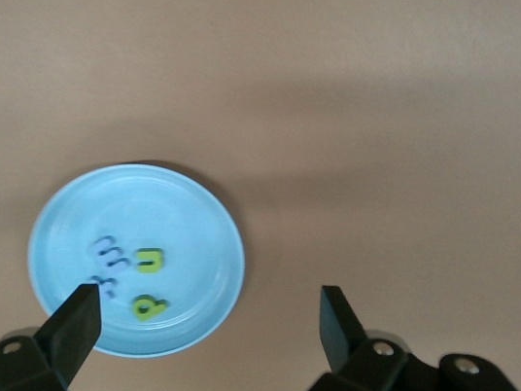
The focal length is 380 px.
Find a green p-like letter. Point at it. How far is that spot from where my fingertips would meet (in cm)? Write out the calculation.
Where the fingertips would meet: at (209, 307), depth ≈ 16.4 cm
Green p-like letter: at (148, 306), depth ≈ 38.8 cm
Ahead = object depth - fingertip depth = 38.8 - 16.4 = 22.4 cm
Right of the fingertips ≈ -7.8 cm
Down from the fingertips ≈ 8.5 cm
Straight-line distance = sqrt(ahead^2 + right^2 + down^2) = sqrt(22.4^2 + (-7.8)^2 + 8.5^2) = 25.2 cm
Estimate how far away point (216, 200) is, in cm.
34.1
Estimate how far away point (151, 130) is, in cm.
35.4
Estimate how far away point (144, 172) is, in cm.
34.6
